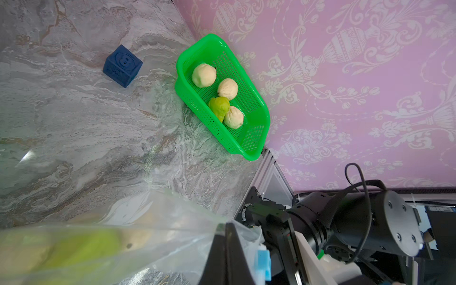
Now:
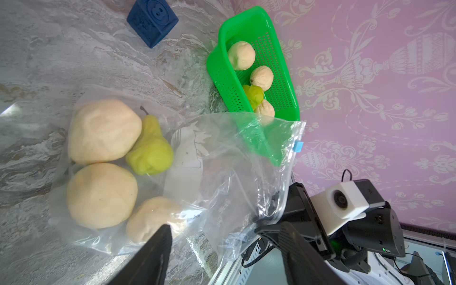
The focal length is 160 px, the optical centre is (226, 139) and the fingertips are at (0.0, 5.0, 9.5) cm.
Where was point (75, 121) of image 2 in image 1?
[74, 155]
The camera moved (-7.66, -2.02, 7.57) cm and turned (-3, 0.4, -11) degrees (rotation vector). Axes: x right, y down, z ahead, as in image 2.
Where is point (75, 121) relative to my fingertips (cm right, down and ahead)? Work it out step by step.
Match in image 1: (74, 155)
Lens distortion: small
Corrected for the turn = (74, 155) rotated by (3, -0.4, 11) degrees = (72, 117)
Disparity in y = 117 - 121 = -4 px, too small to triangulate
Depth: about 18.7 cm
Right of the camera = (x - centre x) * depth / focal length = (75 - 226) * 18.7 / 160 = -17.6 cm
Down from the camera = (y - centre y) * depth / focal length = (121 - 139) * 18.7 / 160 = -2.1 cm
Offset = (right, down, depth) - fingertips = (-17.6, -2.1, 18.7) - (0.0, 5.0, 9.5) = (-17.6, -7.1, 9.2) cm
Would the fingertips close on that exact spot? no
